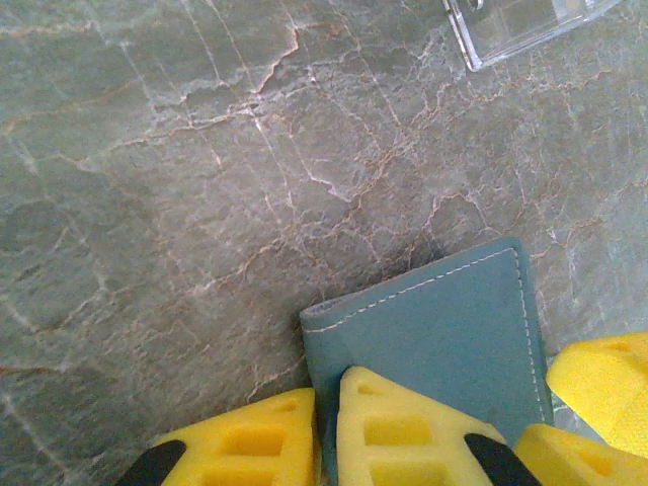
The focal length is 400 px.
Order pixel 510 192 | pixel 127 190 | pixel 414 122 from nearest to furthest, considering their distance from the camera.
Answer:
pixel 127 190 → pixel 414 122 → pixel 510 192

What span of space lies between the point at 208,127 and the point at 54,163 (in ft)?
0.093

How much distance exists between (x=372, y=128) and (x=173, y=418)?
3.19 inches

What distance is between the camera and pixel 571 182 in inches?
6.09

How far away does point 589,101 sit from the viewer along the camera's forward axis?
0.161 m

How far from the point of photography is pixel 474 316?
10.5cm

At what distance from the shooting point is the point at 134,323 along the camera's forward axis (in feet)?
0.244

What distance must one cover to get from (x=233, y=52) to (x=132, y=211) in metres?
0.039

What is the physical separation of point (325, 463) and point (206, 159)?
0.240 ft

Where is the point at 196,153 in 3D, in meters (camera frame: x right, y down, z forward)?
(-0.024, -0.018, 0.080)

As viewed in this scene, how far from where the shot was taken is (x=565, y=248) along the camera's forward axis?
0.153 meters

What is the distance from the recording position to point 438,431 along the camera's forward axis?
0.065 m

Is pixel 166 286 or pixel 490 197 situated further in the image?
pixel 490 197

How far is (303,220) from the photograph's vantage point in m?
0.093

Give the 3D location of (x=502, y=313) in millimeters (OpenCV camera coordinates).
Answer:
(51, 19, 109)

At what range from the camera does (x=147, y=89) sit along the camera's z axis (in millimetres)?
75

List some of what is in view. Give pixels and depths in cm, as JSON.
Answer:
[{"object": "holder", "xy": [435, 334], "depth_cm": 10.0}]

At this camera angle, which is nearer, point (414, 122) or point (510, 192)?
point (414, 122)
